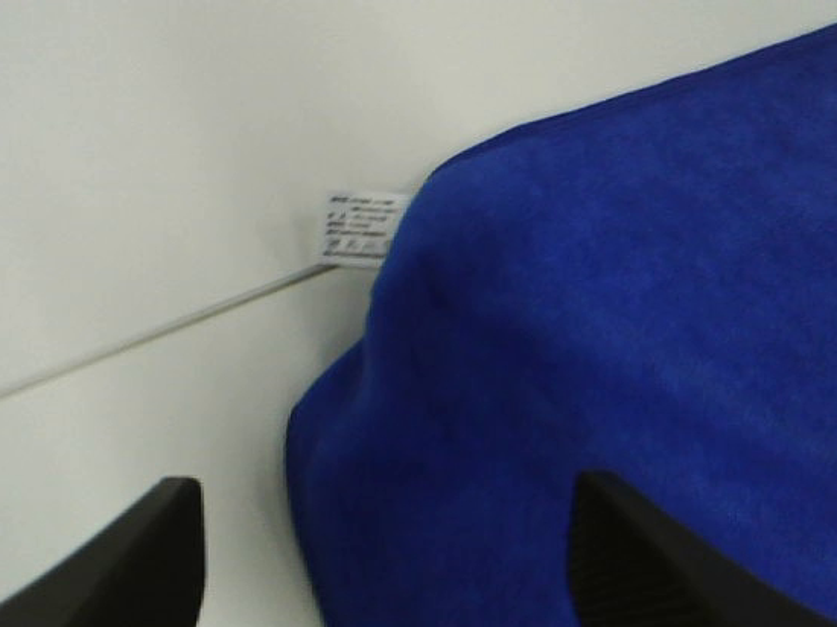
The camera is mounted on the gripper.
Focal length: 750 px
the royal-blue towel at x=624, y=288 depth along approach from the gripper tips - 14cm
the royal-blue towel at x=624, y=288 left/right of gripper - right
